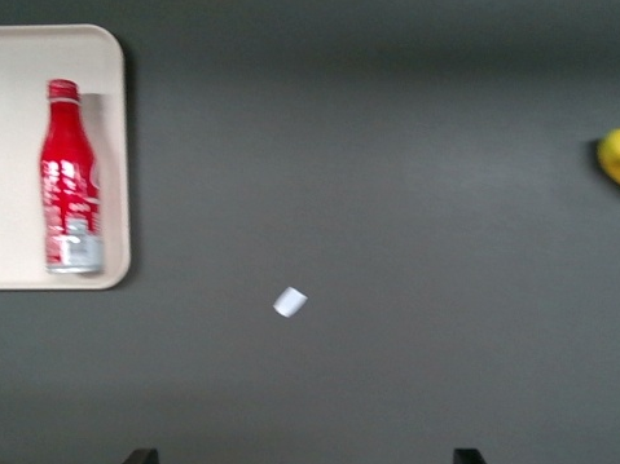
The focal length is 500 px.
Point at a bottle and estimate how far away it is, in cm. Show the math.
Position in the image: (69, 163)
Edge pixels: (63, 78), (75, 272)
Size in pixels = √((75 - 63)² + (272 - 78)²) = 194 px
True size ≈ 19.3 cm
Depth = focal length × true size / size in pixels = 500 × 19.3 / 194 = 49.7 cm
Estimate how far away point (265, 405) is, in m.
0.530
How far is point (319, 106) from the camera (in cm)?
51.3
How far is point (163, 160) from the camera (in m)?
0.521
